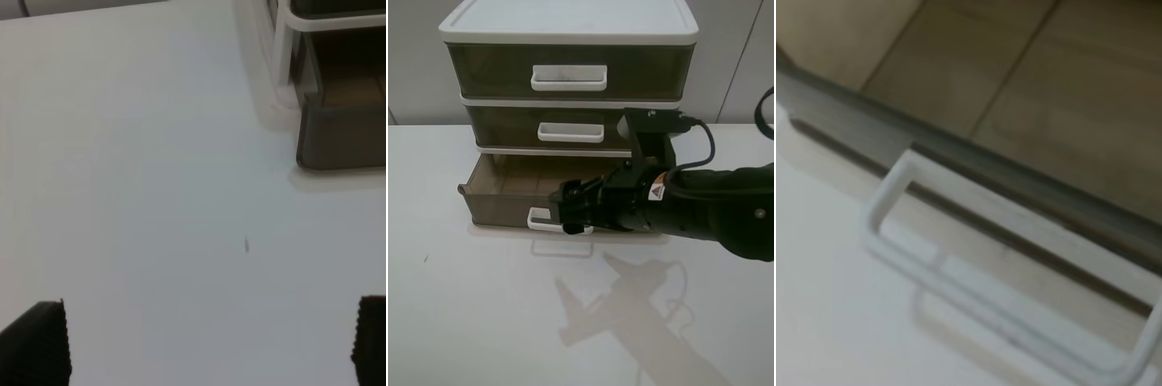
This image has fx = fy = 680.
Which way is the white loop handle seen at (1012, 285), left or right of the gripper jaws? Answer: right
